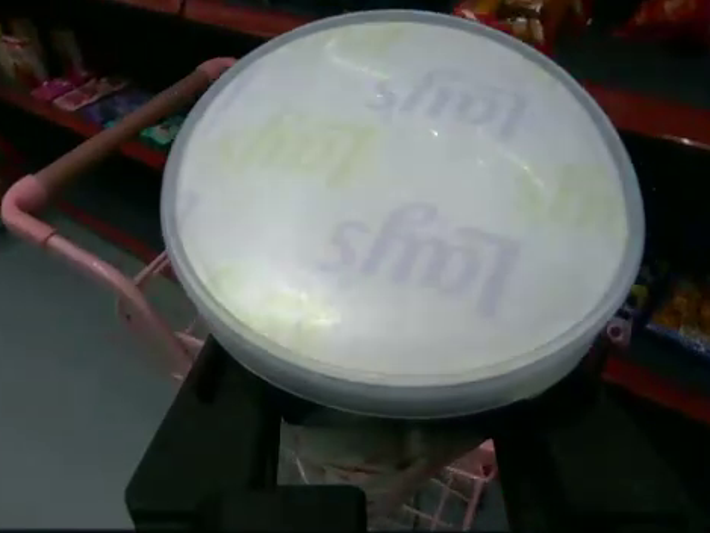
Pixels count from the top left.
point (x=76, y=84) camera distance (cm)	155
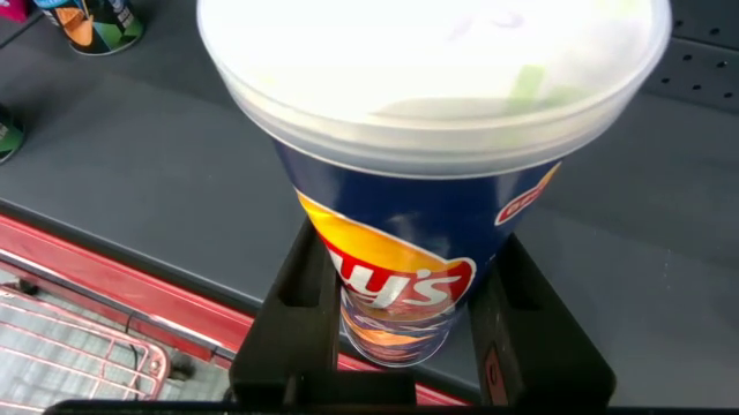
point (x=597, y=149) camera distance (cm)	31
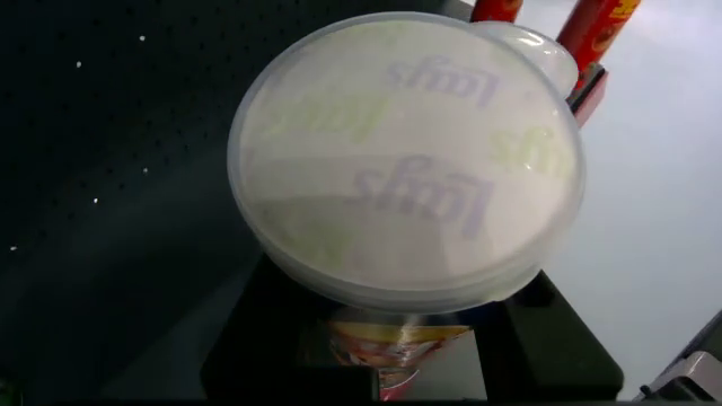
point (x=18, y=76) camera distance (cm)	26
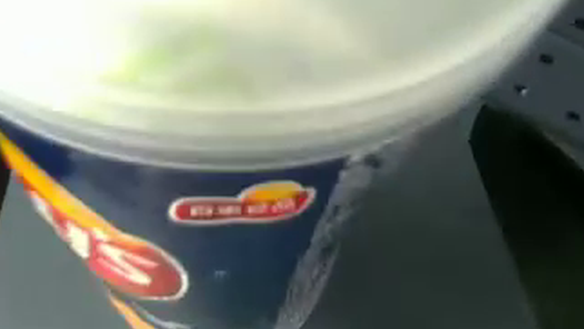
point (x=552, y=80) camera distance (cm)	28
